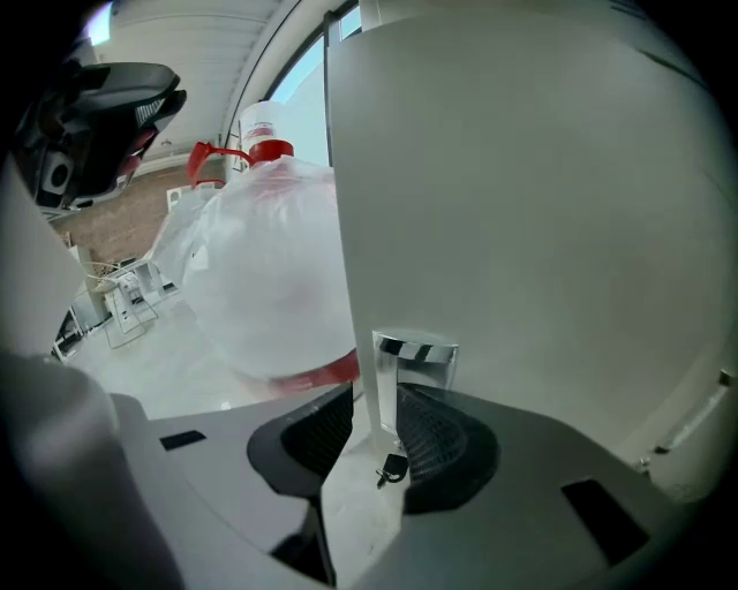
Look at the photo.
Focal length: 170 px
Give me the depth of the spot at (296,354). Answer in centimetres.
It's about 17.8 cm away.

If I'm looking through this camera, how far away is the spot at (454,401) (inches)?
Maybe 2.9 in.

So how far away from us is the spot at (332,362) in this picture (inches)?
Roughly 7.3 in.

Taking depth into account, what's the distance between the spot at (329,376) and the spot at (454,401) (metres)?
Around 0.149 m.

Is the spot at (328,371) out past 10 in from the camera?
no

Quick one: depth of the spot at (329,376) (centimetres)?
Estimated at 18.7 cm.

